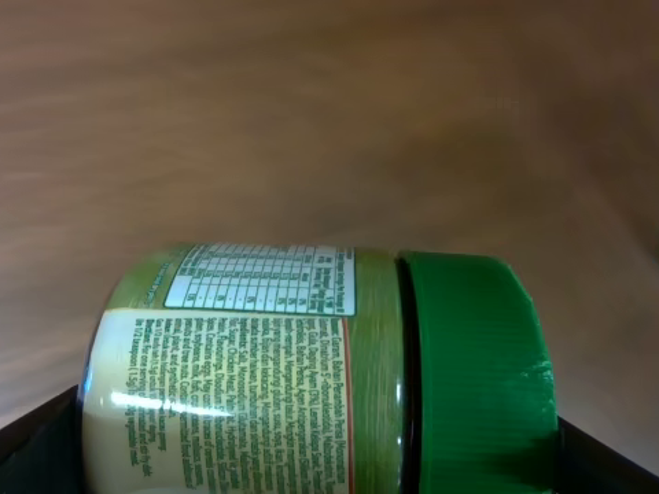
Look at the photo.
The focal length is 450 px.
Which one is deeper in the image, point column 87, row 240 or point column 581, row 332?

Point column 581, row 332.

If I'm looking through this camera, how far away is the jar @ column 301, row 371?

7.1 centimeters.

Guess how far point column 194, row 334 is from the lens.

7.3 centimeters.

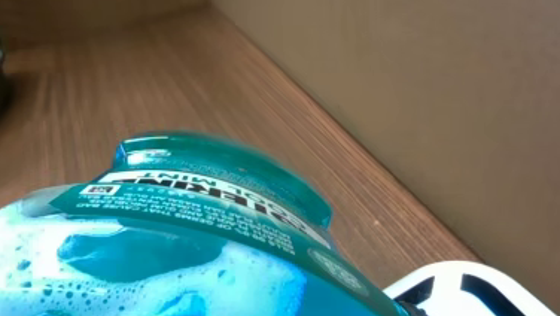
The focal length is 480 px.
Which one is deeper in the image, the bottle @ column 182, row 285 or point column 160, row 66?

Point column 160, row 66.

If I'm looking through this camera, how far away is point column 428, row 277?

18.2 centimeters.

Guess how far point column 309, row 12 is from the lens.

45.3 centimeters.

